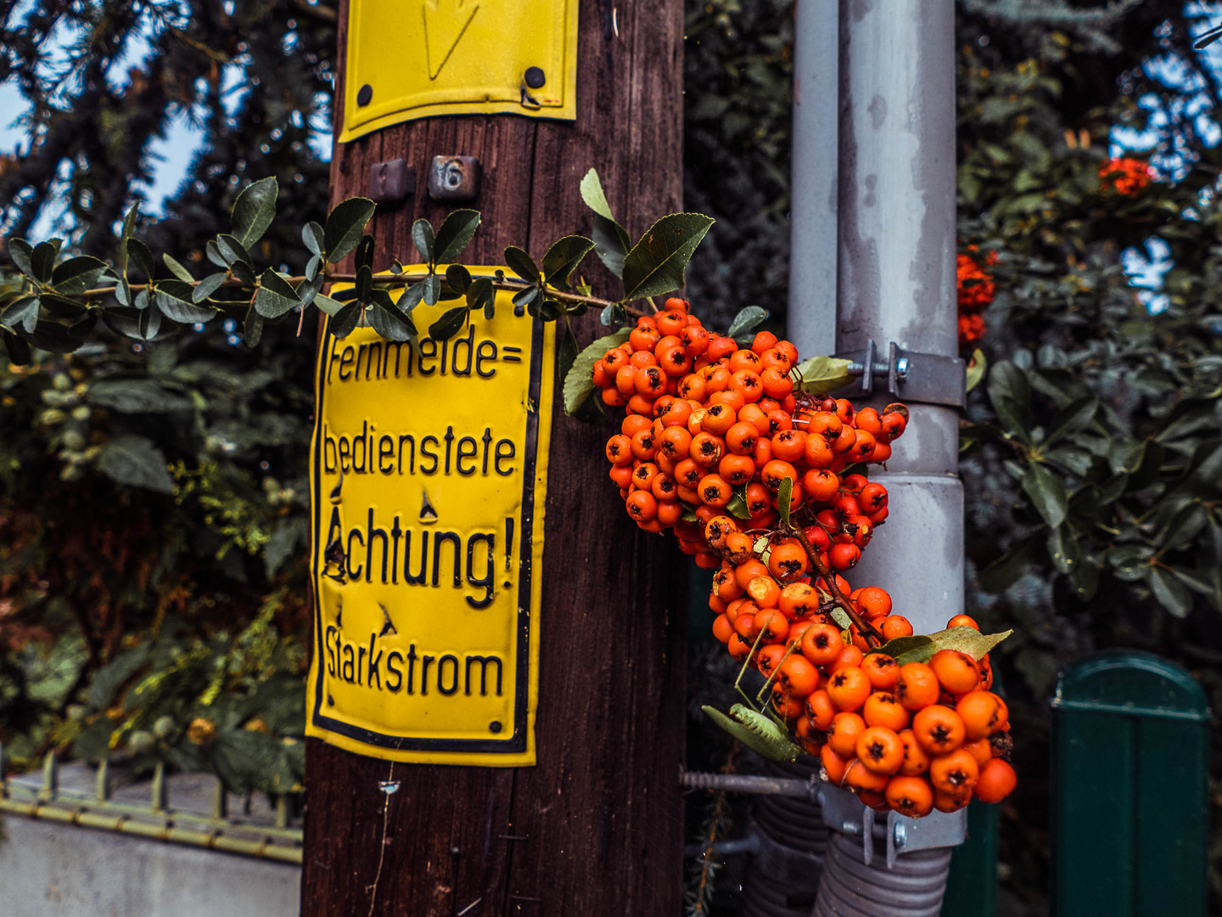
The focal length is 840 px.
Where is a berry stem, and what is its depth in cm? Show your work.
Location: (836, 591)
Edges: (791, 525), (877, 646)
Span in pixels = sqrt((877 - 791)**2 + (646 - 525)**2) = 148 px
Real span ~ 3.7 cm
Depth = focal length * real span / span in pixels = 840 * 3.7 / 148 = 21.0 cm
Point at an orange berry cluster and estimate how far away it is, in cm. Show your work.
Location: (732, 434)
Edges: (593, 375), (886, 495)
Span in pixels = sqrt((886 - 593)**2 + (495 - 375)**2) = 317 px
Real span ~ 8.7 cm
Depth = focal length * real span / span in pixels = 840 * 8.7 / 317 = 23.1 cm
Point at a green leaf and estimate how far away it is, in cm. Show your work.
Location: (941, 642)
Edges: (871, 652), (1013, 631)
Span in pixels = sqrt((1013 - 871)**2 + (652 - 631)**2) = 144 px
Real span ~ 3.4 cm
Depth = focal length * real span / span in pixels = 840 * 3.4 / 144 = 19.8 cm
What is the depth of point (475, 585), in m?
0.27
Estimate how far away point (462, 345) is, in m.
0.27
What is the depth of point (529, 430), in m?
0.27
